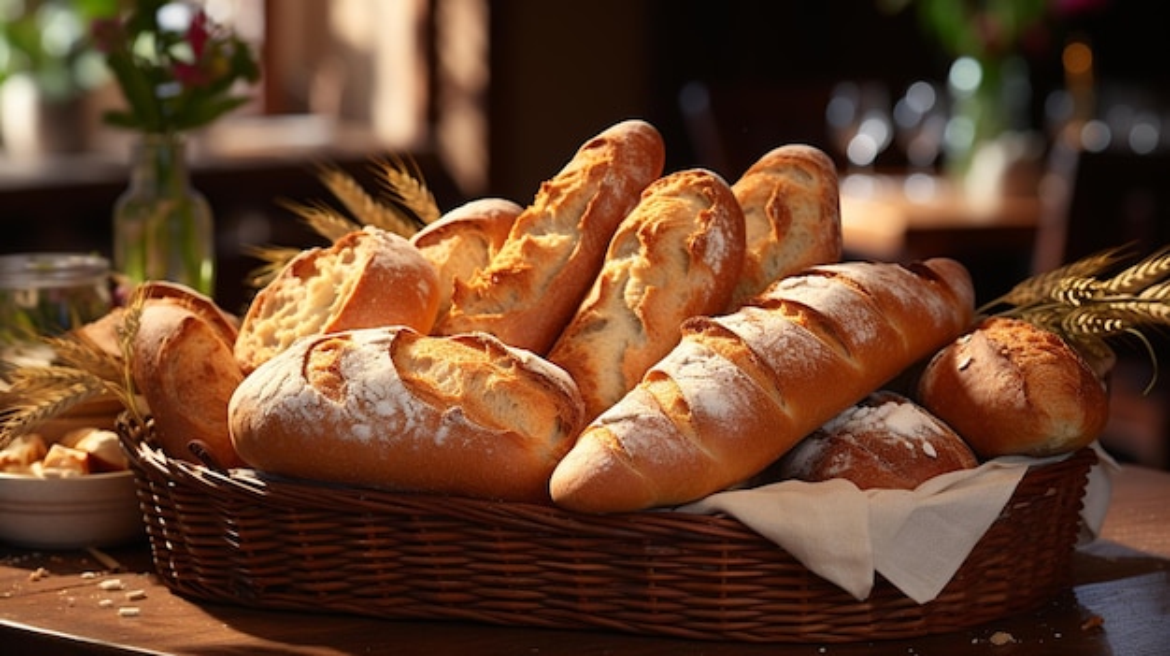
**The linen napkin in basket at 892,522 — depth?
A: 2.6 feet
B: 4.8 feet**
B

**Please estimate the real-world length of the wicker basket at 569,556, taking its longest visible dimension.
A: 1.0 feet
B: 2.9 feet
C: 1.7 feet**
C

**The crusty baguette at 761,382 to the wicker basket at 569,556, how far?
A: 0.8 feet
B: 0.5 feet**
B

**Verify: width of the glass vase at 163,219 > 0.4 feet?
A: No
B: Yes**
A

**Measure longest side of the round bread loaf at 408,413.
A: 0.6 feet
B: 1.3 feet
C: 0.3 feet
D: 0.1 feet**
A

**Who's closer to the camera, the crusty baguette at 761,382 or the glass vase at 163,219?
A: the crusty baguette
B: the glass vase**
A

